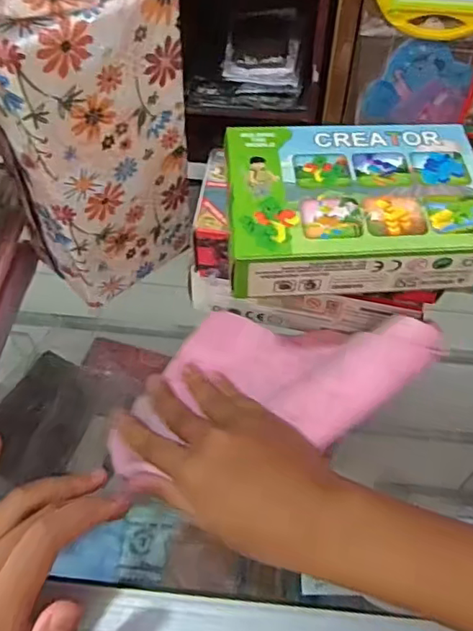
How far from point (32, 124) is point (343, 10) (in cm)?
106.8

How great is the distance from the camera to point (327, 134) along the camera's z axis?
326 millimetres

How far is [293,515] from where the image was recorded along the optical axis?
306mm

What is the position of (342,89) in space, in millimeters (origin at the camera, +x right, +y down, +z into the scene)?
(250, -535, 1264)

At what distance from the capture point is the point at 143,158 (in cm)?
34.9

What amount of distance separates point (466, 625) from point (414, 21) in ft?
3.704

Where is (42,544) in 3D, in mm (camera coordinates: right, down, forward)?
(-85, 99, 263)

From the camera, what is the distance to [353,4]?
1.109 meters

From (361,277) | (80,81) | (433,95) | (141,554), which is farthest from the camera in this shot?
(433,95)

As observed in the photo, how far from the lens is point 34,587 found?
262 millimetres

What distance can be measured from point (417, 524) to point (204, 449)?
0.387ft

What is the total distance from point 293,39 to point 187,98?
30.8 cm

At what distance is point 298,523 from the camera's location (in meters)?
0.305

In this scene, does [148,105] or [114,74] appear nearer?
[114,74]

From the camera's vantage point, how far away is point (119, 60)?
284 millimetres

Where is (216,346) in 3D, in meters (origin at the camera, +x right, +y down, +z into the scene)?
(-0.013, 0.019, 0.394)

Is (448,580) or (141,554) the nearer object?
(448,580)

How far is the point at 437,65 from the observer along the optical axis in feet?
3.814

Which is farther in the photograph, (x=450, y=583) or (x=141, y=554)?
(x=141, y=554)

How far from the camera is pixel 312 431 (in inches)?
13.41

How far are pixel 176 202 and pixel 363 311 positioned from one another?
6.14 inches

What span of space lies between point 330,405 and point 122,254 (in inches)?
7.20

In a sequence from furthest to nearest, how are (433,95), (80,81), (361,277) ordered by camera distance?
(433,95) > (361,277) > (80,81)
